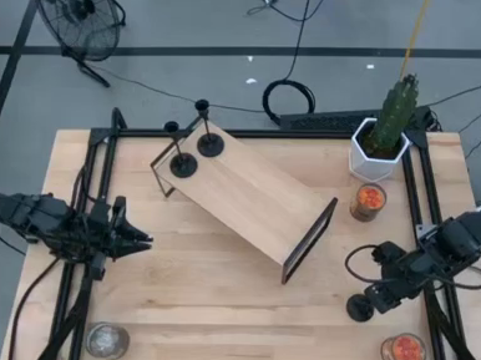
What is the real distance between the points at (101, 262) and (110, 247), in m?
0.042
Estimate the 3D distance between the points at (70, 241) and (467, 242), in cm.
71.9
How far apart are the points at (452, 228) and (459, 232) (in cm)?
1.1
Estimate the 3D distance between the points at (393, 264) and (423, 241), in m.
0.068
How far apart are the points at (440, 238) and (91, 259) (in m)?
0.620
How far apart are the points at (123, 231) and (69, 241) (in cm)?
10.4
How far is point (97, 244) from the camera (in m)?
0.780
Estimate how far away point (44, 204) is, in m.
0.703
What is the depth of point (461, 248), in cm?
64.8
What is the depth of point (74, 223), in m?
0.773
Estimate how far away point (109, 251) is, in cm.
76.6
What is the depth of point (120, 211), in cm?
84.4
